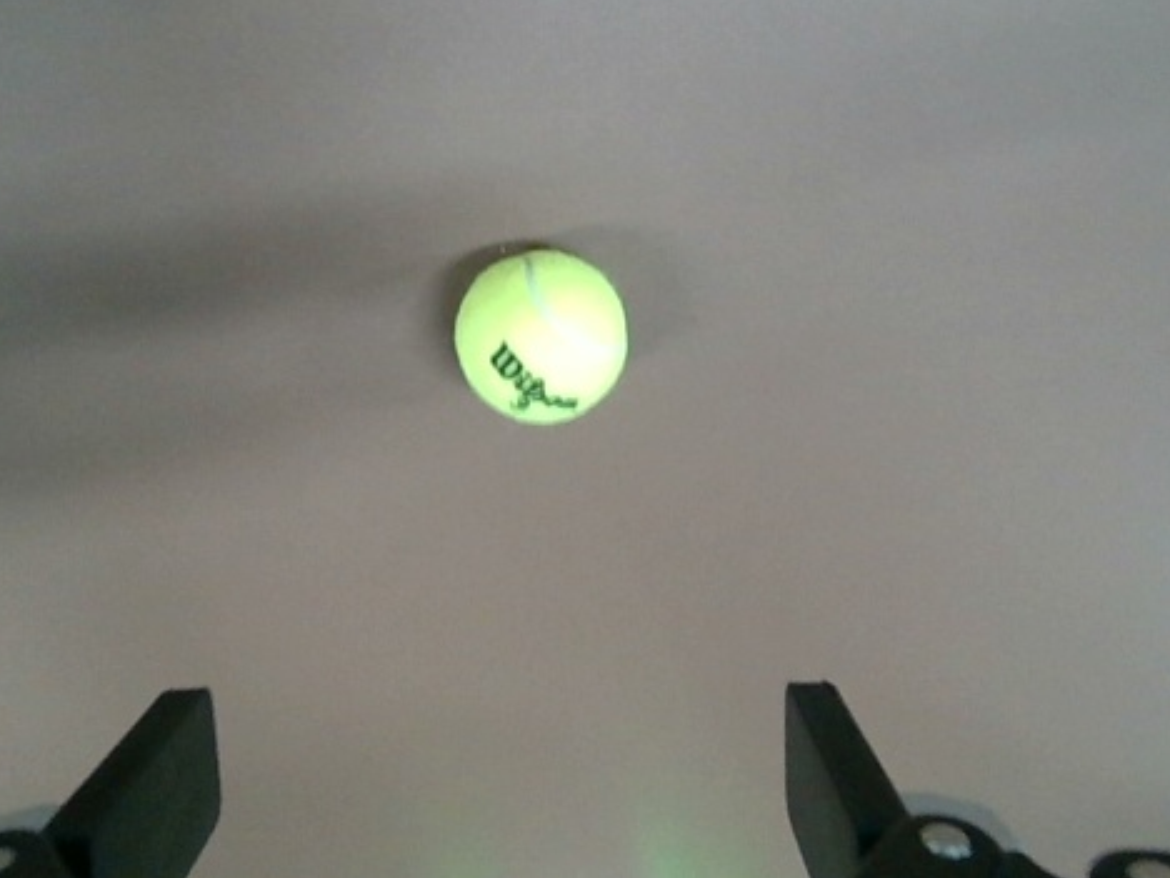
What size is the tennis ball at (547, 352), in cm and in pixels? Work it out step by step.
Real span ≈ 6.6 cm
Edge pixels: (515, 255), (570, 419)
Apparent span = √((570 − 515)² + (419 − 255)²) = 173 px
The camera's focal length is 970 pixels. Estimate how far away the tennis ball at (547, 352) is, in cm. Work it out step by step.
Distance = focal length × real span / apparent span = 970 × 6.6 / 173 = 37.0 cm
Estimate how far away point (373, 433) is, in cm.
43.0
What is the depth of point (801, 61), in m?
0.384
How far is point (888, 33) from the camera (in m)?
0.384
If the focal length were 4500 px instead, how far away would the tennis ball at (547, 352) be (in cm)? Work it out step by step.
Distance = focal length × real span / apparent span = 4500 × 6.6 / 173 = 171.7 cm
